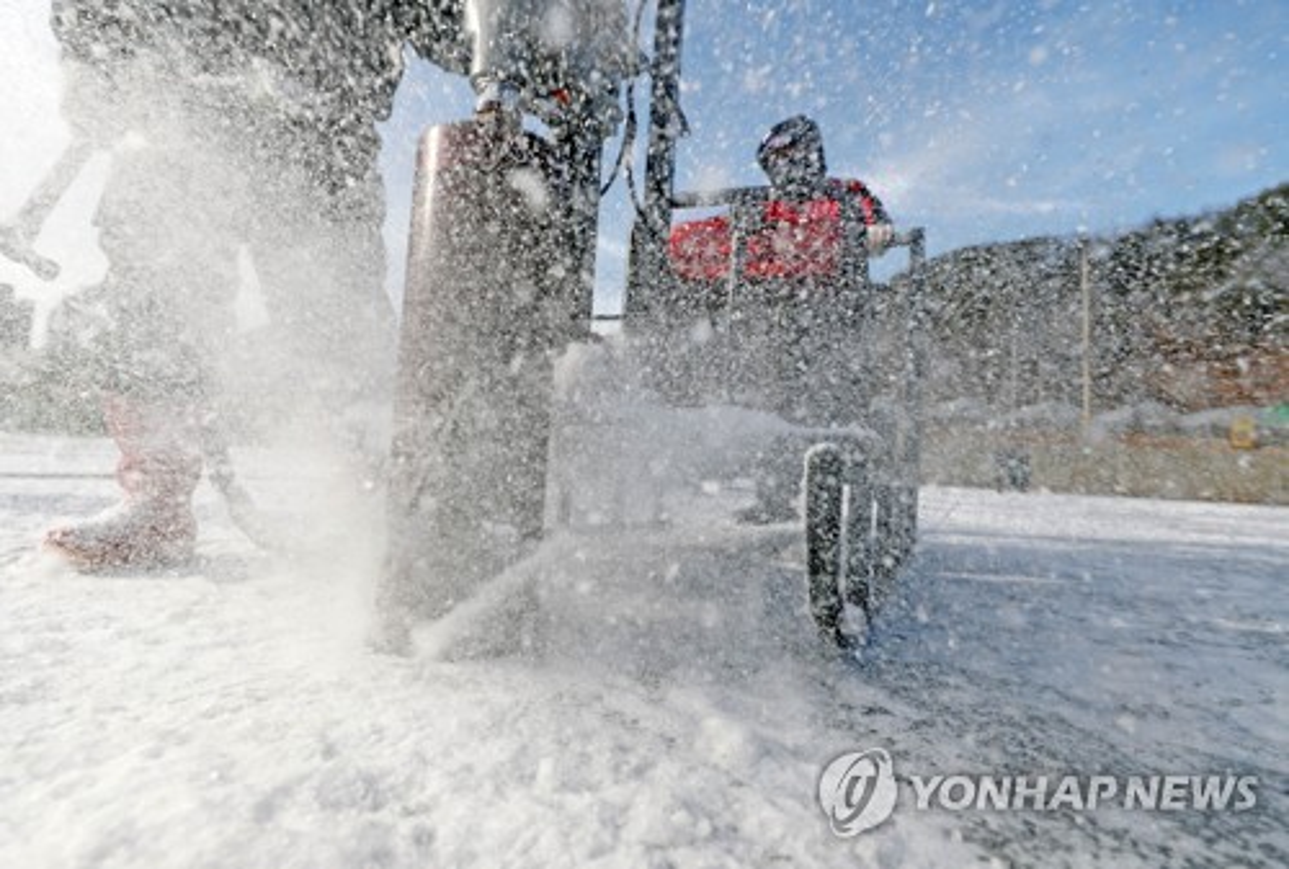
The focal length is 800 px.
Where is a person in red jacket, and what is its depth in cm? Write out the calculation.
Position in the image: (790, 297)
Endpoints: (785, 519), (795, 117)
Size in pixels = √((795 − 785)² + (519 − 117)²) = 402 px
Real size ≈ 164.3 cm
Distance = focal length × real size ÷ size in pixels = 800 × 164.3 ÷ 402 = 327.0 cm
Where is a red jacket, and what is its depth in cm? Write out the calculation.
Position in the image: (777, 241)
Endpoints: (671, 261), (885, 215)
Size in pixels = √((885 − 671)² + (261 − 215)²) = 219 px
Real size ≈ 94.1 cm
Distance = focal length × real size ÷ size in pixels = 800 × 94.1 ÷ 219 = 343.7 cm
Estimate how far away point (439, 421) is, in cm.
157.7
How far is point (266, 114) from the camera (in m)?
2.212
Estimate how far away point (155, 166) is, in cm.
210.5
